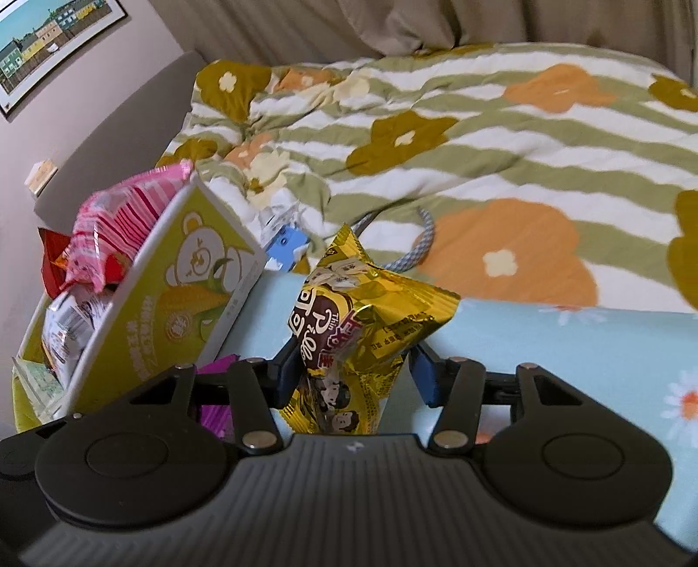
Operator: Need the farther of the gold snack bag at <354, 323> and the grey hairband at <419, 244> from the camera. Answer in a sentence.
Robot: Depth comparison of the gold snack bag at <354, 323> and the grey hairband at <419, 244>: the farther is the grey hairband.
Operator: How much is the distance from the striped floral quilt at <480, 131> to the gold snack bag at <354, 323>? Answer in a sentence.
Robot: The striped floral quilt at <480, 131> and the gold snack bag at <354, 323> are 57.8 centimetres apart.
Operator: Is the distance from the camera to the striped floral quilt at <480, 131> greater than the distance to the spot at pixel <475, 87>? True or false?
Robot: False.
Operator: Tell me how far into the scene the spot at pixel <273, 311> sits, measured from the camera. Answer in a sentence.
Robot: The spot at pixel <273, 311> sits 28.2 centimetres from the camera.
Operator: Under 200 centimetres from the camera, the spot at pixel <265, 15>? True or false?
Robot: True.
